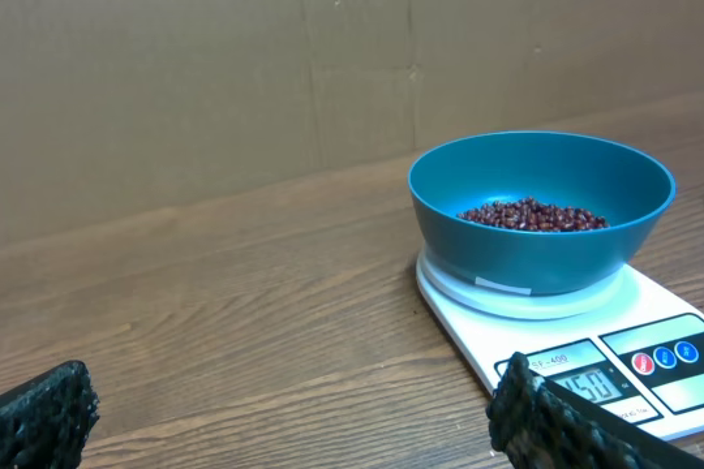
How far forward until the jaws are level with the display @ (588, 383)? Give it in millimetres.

roughly 116mm

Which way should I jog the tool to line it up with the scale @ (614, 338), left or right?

right

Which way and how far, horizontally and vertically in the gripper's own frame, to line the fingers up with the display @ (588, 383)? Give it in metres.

0.172m to the right and 0.118m down

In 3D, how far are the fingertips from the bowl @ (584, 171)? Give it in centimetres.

roughly 35.4cm

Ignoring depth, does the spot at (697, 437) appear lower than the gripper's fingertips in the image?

yes

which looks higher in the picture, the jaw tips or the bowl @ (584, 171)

the bowl @ (584, 171)

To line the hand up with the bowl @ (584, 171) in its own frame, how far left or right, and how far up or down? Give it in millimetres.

233mm to the right and 32mm down

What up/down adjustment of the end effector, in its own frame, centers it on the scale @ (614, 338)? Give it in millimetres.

107mm down

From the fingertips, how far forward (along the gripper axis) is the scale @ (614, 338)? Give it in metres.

roughly 0.145m

